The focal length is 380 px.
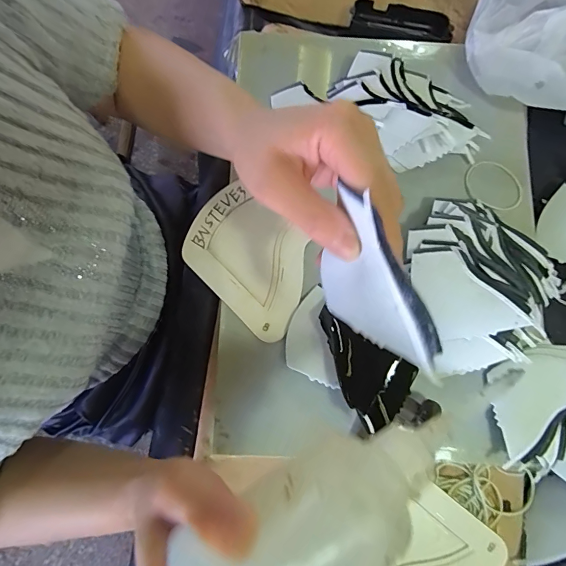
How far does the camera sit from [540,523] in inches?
12.62

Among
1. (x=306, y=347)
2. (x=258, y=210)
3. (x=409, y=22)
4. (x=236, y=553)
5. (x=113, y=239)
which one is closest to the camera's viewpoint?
(x=236, y=553)

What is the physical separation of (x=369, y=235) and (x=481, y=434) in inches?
9.51

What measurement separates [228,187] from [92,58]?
13.9 centimetres

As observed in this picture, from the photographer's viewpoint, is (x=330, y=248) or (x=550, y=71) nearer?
(x=330, y=248)

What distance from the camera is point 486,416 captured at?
1.041ft

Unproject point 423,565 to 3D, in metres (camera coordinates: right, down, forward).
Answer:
(0.115, 0.232, 0.310)

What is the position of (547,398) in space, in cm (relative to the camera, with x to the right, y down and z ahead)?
(21.8, 9.5, 31.1)

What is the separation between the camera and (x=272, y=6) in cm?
43.2

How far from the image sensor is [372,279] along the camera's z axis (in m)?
0.18

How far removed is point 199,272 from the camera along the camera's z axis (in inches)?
13.15

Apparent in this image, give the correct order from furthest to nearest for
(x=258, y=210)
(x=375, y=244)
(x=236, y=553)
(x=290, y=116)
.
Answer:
1. (x=258, y=210)
2. (x=290, y=116)
3. (x=375, y=244)
4. (x=236, y=553)

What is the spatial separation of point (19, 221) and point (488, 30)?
42.8 cm

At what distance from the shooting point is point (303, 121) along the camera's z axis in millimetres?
190

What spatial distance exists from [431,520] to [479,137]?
339mm

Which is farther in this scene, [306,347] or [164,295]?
[164,295]

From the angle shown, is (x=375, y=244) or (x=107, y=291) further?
(x=107, y=291)

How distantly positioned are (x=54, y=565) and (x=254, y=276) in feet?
3.92

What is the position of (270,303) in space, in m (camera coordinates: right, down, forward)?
(-0.011, 0.018, 0.332)

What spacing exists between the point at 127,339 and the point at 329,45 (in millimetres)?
382

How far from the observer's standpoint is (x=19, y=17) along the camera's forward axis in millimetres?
217

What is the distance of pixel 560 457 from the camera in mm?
310

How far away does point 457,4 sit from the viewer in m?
0.45
